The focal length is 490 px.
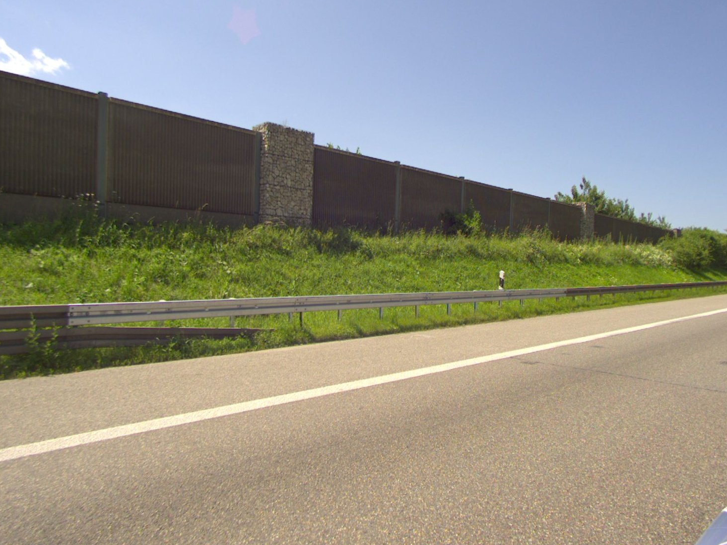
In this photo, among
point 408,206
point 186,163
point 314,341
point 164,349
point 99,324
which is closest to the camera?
point 99,324

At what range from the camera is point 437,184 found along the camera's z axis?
926 inches

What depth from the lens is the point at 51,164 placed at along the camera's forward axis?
12111 millimetres

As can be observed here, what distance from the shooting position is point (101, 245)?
457 inches

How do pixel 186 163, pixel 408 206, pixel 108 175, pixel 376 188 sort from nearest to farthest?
pixel 108 175, pixel 186 163, pixel 376 188, pixel 408 206

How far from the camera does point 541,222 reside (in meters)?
31.1

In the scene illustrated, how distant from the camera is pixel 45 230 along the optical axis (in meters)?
11.2

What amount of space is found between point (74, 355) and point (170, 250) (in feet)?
20.3

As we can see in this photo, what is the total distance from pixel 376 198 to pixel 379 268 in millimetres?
4713

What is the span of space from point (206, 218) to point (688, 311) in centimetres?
1633

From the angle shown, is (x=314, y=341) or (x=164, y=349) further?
(x=314, y=341)

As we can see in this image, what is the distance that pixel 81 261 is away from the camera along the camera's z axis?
1085cm

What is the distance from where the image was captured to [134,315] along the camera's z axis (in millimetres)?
7585

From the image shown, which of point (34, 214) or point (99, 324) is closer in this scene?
point (99, 324)

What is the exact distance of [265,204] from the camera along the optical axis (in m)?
16.6

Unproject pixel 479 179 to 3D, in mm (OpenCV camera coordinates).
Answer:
(6029, -4675, 25969)

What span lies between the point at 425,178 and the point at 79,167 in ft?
48.2

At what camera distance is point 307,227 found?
16.6m

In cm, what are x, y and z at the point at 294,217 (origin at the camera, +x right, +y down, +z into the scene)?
(-245, -185, 1730)

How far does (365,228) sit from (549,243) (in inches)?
507

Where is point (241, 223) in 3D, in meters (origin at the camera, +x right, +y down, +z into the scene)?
(-3.91, -1.51, 15.67)

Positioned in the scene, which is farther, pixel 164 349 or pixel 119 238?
pixel 119 238

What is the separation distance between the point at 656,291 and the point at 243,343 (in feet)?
76.4
